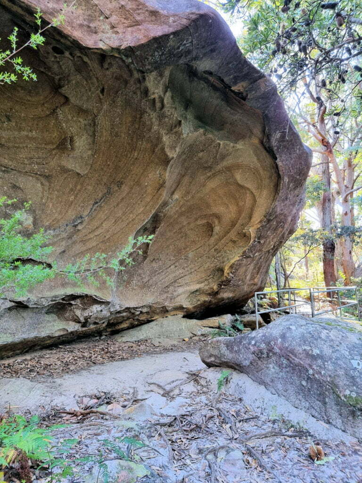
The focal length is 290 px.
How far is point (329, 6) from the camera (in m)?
2.13
